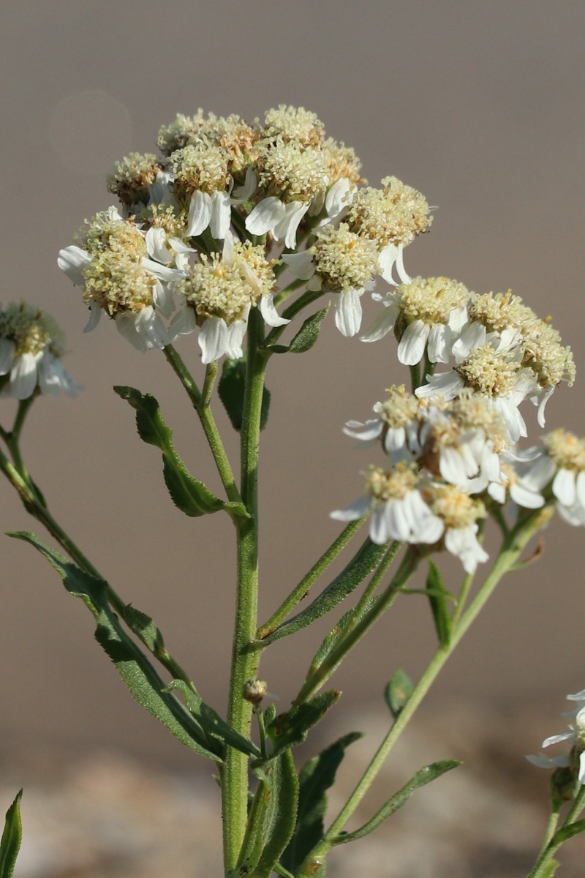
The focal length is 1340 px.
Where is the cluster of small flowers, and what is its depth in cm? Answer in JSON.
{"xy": [237, 229], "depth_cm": 16.1}
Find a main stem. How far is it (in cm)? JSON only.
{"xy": [244, 598], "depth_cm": 15.5}
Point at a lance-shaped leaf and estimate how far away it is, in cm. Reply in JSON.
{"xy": [128, 655], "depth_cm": 14.8}
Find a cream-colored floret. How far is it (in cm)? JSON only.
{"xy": [228, 282], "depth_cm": 14.5}
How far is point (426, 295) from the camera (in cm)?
15.5
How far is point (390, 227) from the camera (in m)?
0.155
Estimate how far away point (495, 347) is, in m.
0.157
